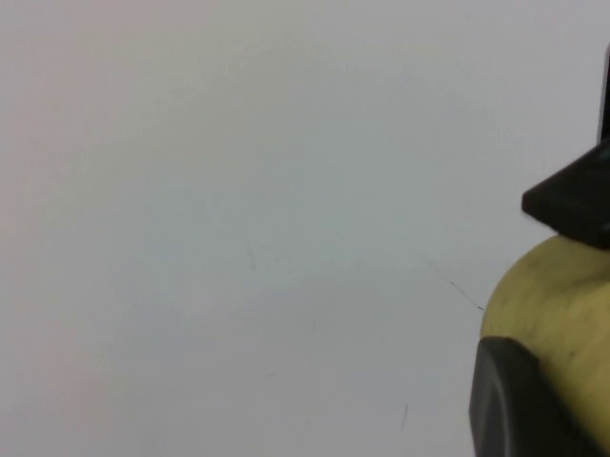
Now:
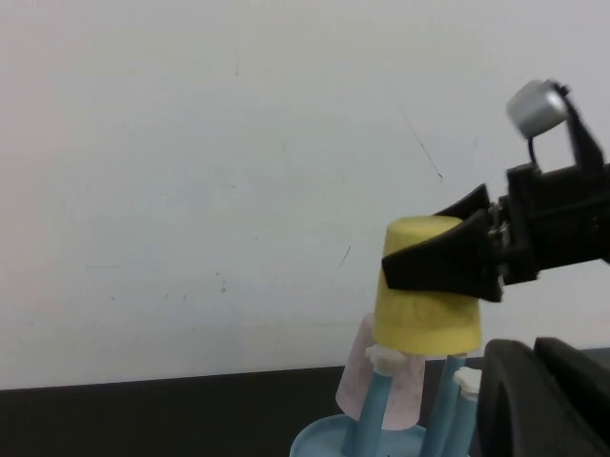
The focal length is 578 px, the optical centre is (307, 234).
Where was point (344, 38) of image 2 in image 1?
[342, 213]
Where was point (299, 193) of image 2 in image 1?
[336, 371]
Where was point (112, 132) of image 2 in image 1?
[140, 365]
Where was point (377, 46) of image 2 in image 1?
[376, 210]
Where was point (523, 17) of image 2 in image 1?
[511, 143]
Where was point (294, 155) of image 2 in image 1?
[322, 335]
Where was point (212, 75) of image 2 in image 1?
[224, 284]
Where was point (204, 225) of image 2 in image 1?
[247, 430]
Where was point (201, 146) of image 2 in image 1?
[228, 352]
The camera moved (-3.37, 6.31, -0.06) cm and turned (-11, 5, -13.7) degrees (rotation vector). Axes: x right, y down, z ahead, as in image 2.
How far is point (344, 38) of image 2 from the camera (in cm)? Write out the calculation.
In image 1: (342, 213)
Lens distortion: small
With the camera's turn undone = (342, 213) rotated by (11, -5, 13.7) degrees = (310, 104)
Disparity in y = 104 - 38 = 66 px
Pixels from centre = 104 - 234 = -130 px
Depth = (focal length * move down - pixels from centre * move ahead) / disparity = (578 * 6.31 - (-130) * (-0.06)) / 66 = (3647.18 - 7.8) / 66 = 3639.38 / 66 = 55.1 cm
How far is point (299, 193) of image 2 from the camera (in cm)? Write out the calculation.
In image 1: (336, 371)
Lens distortion: small
With the camera's turn undone = (336, 371) rotated by (11, -5, 13.7) degrees = (266, 256)
Disparity in y = 256 - 193 = 63 px
Pixels from centre = 256 - 234 = 22 px
Depth = (focal length * move down - pixels from centre * move ahead) / disparity = (578 * 6.31 - 22 * (-0.06)) / 63 = (3647.18 - (-1.32)) / 63 = 3648.5 / 63 = 57.9 cm
